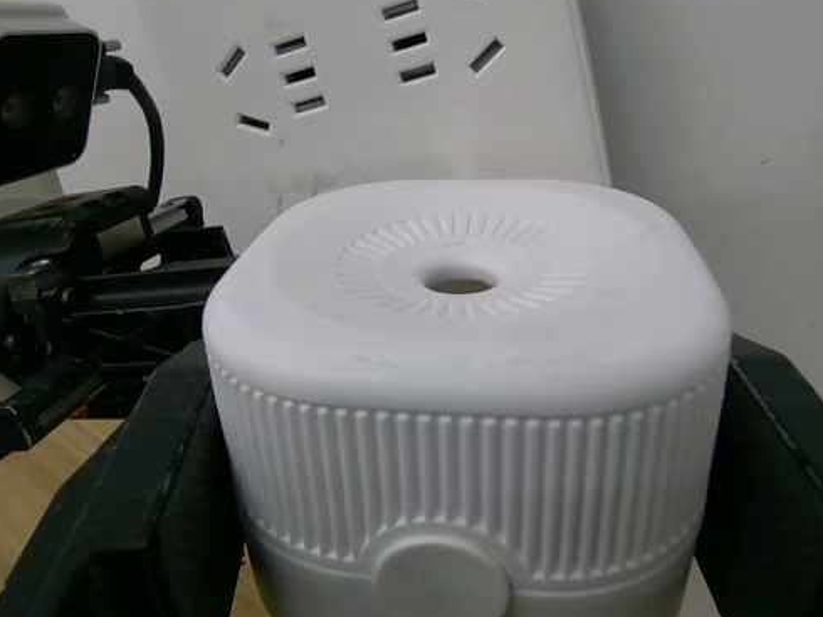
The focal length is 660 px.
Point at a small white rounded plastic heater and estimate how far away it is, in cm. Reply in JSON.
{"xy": [467, 374], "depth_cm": 5.9}
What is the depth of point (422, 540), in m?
0.062
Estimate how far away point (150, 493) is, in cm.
6.2
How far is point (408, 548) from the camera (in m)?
0.063
